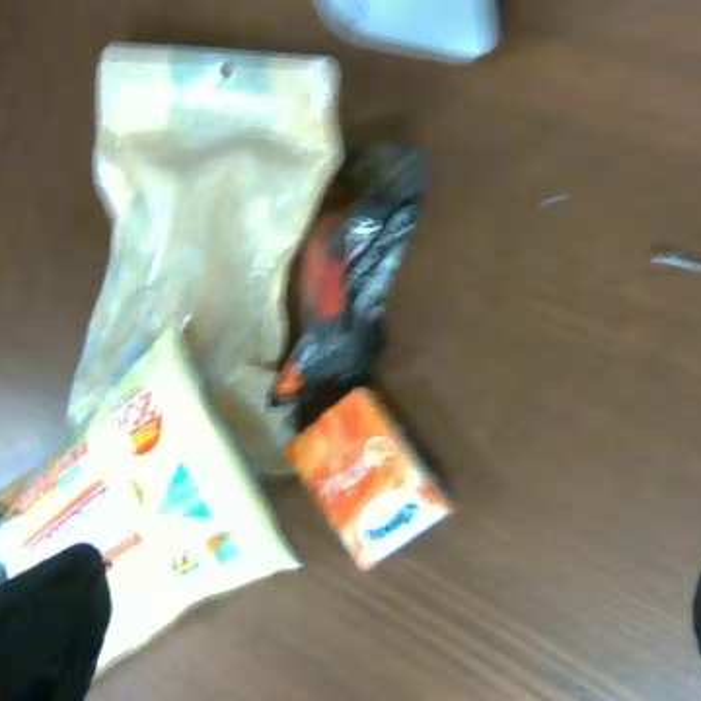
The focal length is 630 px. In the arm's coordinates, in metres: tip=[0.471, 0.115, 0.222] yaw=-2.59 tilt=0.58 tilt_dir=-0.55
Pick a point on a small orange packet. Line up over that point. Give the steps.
Small orange packet: pixel (365, 474)
Spot straight below the gripper: (529, 455)
Gap right in the image ≈ -0.077 m
Gap up in the image ≈ -0.009 m
Image right, in the arm's axes = (cos(yaw), sin(yaw)) = (cos(-2.59), sin(-2.59)) = (-0.852, -0.524)
Image up, in the arm's axes = (-sin(yaw), cos(yaw)) = (0.524, -0.852)
Move = gap right * image right + gap up * image up = -0.077 * (-0.852, -0.524) + (-0.009) * (0.524, -0.852) = (0.061, 0.048) m
Target = tip + move = (0.471, 0.115) + (0.061, 0.048) = (0.532, 0.163) m
Distance to move = sqrt(0.061^2 + 0.048^2) = 0.078 m
Already lined up (within 0.02 m)? 0.078 >= 0.02, so no
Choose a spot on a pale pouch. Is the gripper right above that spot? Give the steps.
Pale pouch: pixel (148, 493)
Spot straight below the gripper: (529, 455)
Gap right in the image ≈ -0.185 m
Gap up in the image ≈ -0.021 m
Image right, in the arm's axes = (cos(yaw), sin(yaw)) = (cos(-2.59), sin(-2.59)) = (-0.852, -0.524)
Image up, in the arm's axes = (-sin(yaw), cos(yaw)) = (0.524, -0.852)
Move = gap right * image right + gap up * image up = -0.185 * (-0.852, -0.524) + (-0.021) * (0.524, -0.852) = (0.147, 0.115) m
Target = tip + move = (0.471, 0.115) + (0.147, 0.115) = (0.618, 0.230) m
Distance to move = sqrt(0.147^2 + 0.115^2) = 0.187 m
Lined up (within 0.02 m)? 0.187 >= 0.02, so no
